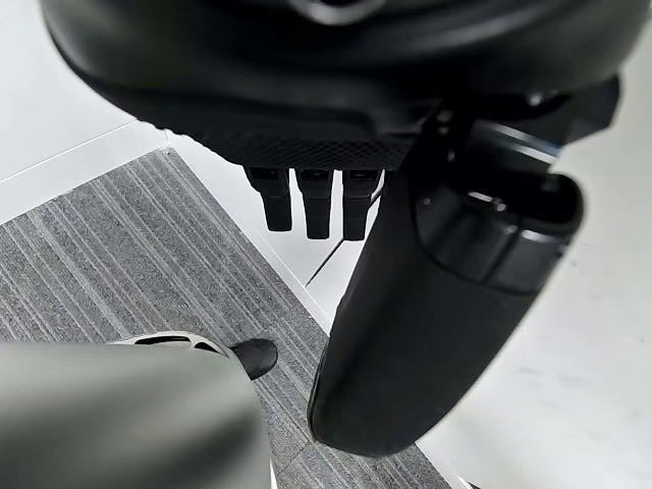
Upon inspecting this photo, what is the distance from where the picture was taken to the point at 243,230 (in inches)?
24.00

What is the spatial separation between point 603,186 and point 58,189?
29.02 inches

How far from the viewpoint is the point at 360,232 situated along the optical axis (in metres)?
0.161

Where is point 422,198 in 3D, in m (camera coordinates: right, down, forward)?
(0.010, -0.008, 0.038)

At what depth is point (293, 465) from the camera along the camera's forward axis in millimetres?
531

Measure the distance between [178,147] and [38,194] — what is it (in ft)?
0.794

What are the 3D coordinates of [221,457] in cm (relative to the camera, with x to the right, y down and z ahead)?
(-5.2, 8.7, 13.3)

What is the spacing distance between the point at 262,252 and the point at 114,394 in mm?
502

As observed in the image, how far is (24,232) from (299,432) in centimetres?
59.1

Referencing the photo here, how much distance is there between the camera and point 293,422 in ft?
1.799

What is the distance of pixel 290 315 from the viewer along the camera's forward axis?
0.598 m

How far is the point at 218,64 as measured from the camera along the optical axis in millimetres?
40

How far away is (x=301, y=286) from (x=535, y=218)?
523 mm

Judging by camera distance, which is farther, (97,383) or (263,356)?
(263,356)

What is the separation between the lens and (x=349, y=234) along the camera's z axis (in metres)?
0.167

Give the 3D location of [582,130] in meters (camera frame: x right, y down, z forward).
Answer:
(0.038, -0.020, 0.048)

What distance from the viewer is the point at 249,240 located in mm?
616

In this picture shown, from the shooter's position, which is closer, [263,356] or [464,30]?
[464,30]

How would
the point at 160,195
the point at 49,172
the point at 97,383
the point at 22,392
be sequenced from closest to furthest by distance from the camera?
the point at 22,392 → the point at 97,383 → the point at 49,172 → the point at 160,195

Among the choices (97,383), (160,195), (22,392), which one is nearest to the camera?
(22,392)

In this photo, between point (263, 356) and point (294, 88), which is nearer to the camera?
point (294, 88)

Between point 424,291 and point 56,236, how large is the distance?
70.6cm

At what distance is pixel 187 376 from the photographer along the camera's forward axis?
151mm
